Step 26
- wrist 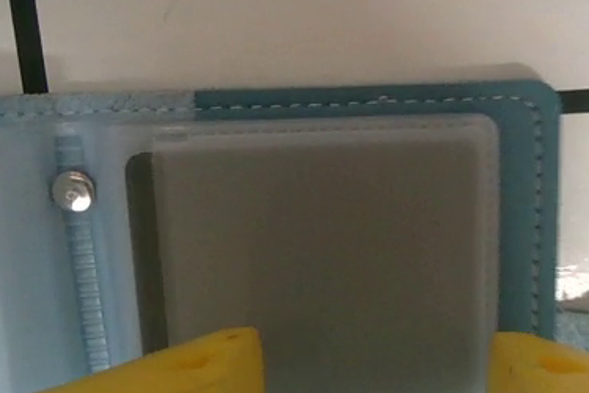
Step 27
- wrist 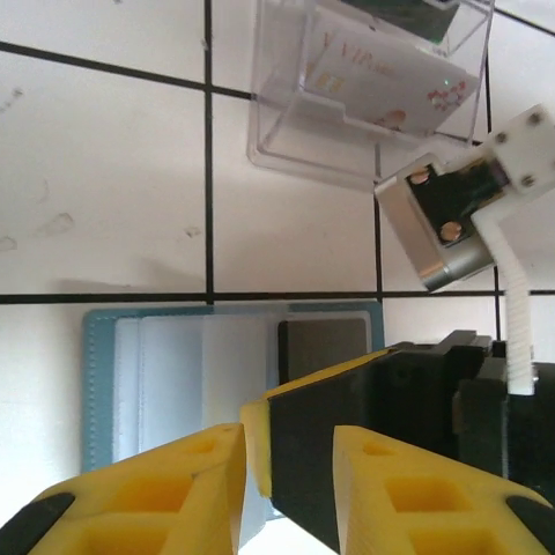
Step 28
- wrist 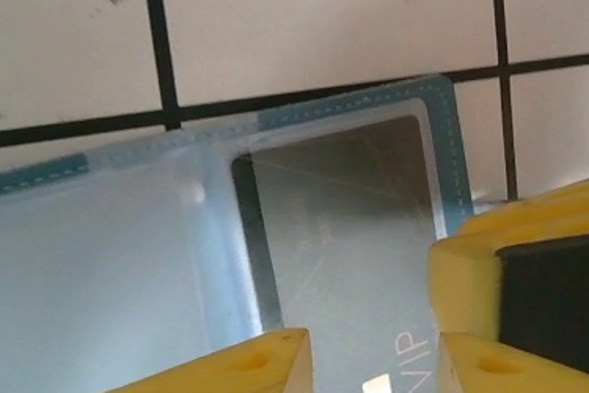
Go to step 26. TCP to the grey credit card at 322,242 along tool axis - 15mm
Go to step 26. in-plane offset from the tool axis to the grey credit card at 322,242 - 9mm left and 11mm up
